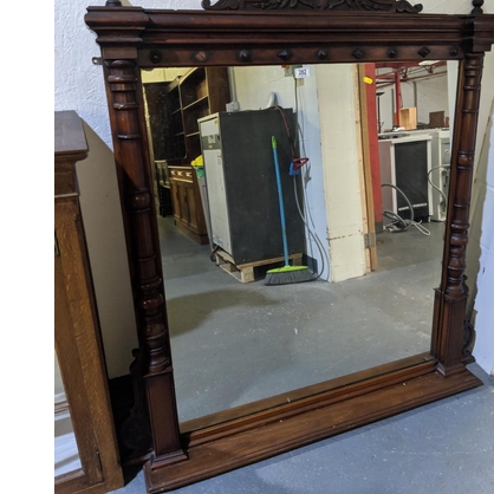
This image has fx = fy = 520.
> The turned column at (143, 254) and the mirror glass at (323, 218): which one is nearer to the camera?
the turned column
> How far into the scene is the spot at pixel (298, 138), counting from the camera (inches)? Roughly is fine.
66 inches
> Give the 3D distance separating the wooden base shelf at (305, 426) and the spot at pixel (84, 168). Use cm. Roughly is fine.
94 centimetres
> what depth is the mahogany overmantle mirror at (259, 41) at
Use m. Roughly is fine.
1.31 metres
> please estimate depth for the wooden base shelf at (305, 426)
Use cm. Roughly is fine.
148 centimetres
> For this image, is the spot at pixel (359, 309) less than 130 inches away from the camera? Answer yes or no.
yes
